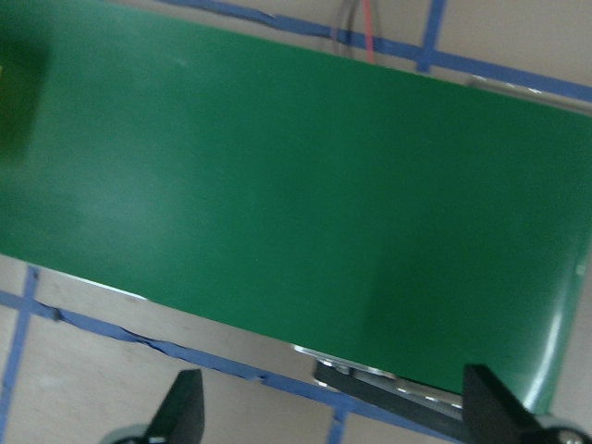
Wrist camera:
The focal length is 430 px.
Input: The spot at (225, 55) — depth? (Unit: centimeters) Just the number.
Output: 23.4
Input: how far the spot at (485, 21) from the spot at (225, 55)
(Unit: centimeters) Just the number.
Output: 18.1
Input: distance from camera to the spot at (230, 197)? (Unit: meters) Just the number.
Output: 0.235
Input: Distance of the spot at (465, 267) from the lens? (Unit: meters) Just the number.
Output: 0.221
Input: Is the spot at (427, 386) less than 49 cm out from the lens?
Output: Yes.
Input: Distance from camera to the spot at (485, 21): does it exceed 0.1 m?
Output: Yes.
